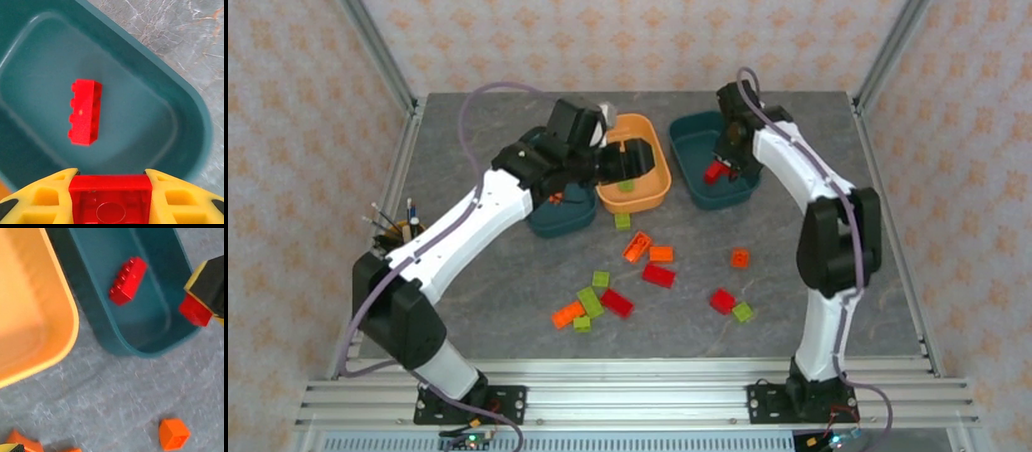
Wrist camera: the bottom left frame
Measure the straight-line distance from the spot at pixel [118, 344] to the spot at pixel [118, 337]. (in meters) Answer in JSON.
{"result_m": 0.016}
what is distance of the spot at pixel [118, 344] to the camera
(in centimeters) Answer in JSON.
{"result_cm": 33.0}
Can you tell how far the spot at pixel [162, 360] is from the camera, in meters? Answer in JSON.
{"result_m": 0.429}
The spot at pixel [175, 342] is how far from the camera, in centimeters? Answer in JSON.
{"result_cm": 36.3}
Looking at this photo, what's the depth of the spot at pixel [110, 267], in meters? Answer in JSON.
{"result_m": 0.408}
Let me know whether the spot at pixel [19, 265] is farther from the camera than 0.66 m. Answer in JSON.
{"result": false}
